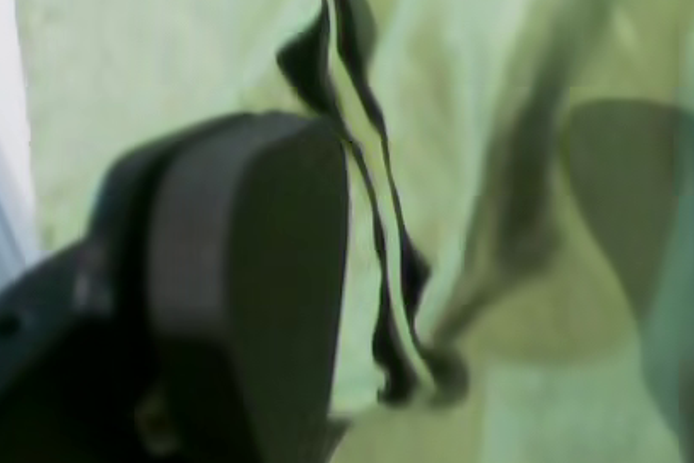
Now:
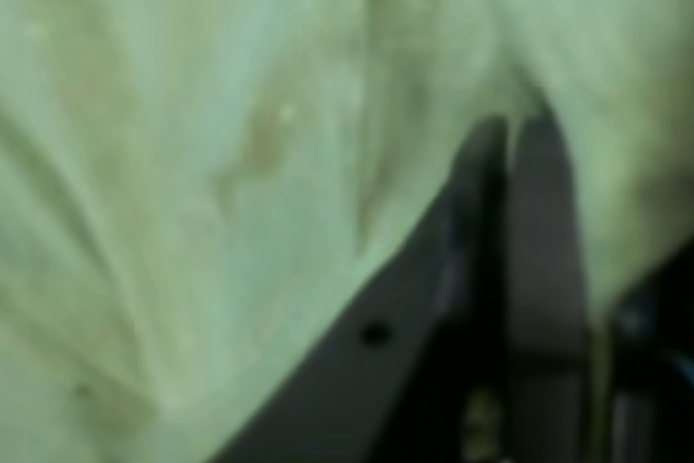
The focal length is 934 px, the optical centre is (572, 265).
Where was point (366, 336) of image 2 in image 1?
on the gripper
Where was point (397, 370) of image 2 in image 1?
on the gripper
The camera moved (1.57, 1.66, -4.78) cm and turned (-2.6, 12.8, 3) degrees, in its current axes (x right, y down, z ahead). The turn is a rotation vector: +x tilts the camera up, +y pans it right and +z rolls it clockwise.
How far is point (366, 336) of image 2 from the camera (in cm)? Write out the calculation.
Same point in image 1: it moves with the camera, so can't triangulate
Depth by eye ≈ 8.5 cm
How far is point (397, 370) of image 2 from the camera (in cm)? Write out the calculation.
Same point in image 1: it moves with the camera, so can't triangulate
Depth by eye ≈ 7.9 cm
